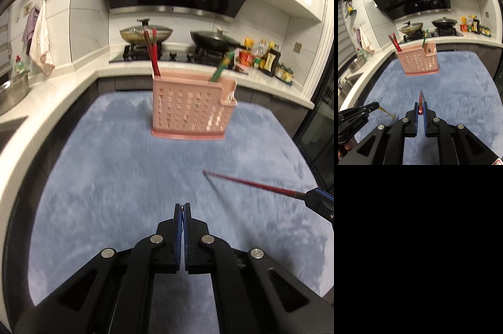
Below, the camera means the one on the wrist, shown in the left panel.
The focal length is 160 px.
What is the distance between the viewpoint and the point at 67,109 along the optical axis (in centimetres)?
42.8

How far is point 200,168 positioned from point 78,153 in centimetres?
28.0

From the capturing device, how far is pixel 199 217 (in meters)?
0.255

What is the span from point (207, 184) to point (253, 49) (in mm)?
1305

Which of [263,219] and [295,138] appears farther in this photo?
[295,138]

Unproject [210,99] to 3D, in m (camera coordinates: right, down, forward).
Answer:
(0.086, -0.138, 0.294)

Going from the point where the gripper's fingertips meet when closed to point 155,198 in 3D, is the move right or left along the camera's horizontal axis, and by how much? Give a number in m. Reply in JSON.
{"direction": "left", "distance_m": 0.034}

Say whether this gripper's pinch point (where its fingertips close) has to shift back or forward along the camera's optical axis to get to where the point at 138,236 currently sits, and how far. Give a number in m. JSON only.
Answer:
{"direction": "forward", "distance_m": 0.100}

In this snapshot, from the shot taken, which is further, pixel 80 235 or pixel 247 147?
pixel 247 147

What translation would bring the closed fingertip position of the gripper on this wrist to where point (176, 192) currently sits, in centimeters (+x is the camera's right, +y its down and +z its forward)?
(0.4, 1.2, 15.4)

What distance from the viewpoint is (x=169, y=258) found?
0.071 m

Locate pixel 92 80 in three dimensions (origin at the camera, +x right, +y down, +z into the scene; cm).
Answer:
(-33.4, -37.3, 55.8)

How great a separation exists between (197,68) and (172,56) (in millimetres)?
185

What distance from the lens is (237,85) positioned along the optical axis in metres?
0.674

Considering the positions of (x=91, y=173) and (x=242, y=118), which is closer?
(x=91, y=173)

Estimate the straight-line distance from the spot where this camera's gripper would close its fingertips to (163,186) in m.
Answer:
0.162

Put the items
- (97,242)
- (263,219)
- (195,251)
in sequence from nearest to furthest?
(195,251) < (97,242) < (263,219)

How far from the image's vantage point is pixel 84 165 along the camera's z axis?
1.023 ft

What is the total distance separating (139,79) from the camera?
658 mm

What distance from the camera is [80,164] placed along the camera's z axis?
31.1 centimetres

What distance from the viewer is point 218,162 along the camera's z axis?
33.6 centimetres

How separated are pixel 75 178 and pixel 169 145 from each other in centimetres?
22.2

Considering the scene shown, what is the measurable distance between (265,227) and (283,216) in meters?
0.060

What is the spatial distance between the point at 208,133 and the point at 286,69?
43.18 inches

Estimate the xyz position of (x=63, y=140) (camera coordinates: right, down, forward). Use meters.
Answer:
(-0.348, -0.086, 0.438)

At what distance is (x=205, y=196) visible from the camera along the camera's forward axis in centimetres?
28.1

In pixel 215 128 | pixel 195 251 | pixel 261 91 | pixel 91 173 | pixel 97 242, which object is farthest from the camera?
pixel 261 91
